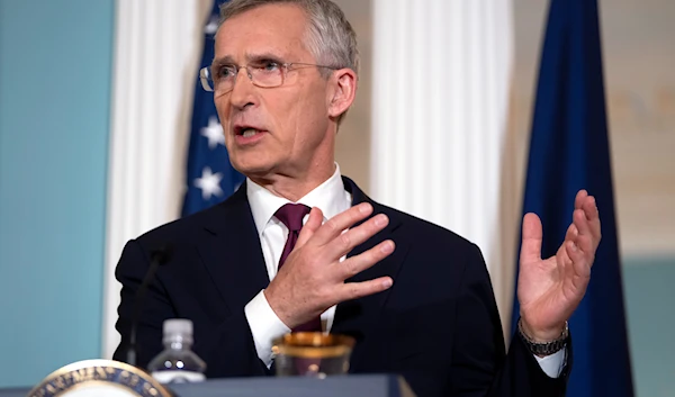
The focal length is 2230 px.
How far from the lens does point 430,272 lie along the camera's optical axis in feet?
18.0

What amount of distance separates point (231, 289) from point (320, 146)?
2.73ft

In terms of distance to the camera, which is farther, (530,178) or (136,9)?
(136,9)

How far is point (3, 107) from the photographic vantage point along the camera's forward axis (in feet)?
29.8

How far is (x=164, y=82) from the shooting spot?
879cm

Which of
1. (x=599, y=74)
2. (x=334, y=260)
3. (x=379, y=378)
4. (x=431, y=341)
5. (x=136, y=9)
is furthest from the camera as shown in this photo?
(x=136, y=9)

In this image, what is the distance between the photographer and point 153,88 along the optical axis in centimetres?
880

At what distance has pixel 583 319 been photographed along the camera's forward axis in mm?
7184

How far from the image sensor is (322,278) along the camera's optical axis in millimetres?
4340

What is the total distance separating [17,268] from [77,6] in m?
1.21

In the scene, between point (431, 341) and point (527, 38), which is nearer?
point (431, 341)

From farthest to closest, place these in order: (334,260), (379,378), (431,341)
(431,341), (334,260), (379,378)

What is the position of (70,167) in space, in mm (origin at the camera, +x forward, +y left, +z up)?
(8930, 1071, 126)

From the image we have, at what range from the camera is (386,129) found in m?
8.33

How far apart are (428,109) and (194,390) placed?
529 centimetres

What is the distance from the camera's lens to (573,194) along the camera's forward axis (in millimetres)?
7426

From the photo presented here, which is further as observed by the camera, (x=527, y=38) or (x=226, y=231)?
(x=527, y=38)

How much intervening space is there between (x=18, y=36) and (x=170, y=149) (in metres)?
1.02

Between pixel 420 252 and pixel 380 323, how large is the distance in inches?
16.3

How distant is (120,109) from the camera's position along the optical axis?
8.82 m

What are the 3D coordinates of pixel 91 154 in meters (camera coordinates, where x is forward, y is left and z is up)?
(8.98, 0.99, 0.18)

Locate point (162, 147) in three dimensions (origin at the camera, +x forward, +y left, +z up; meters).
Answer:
(8.65, 0.68, 0.20)

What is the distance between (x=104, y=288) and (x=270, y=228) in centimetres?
306
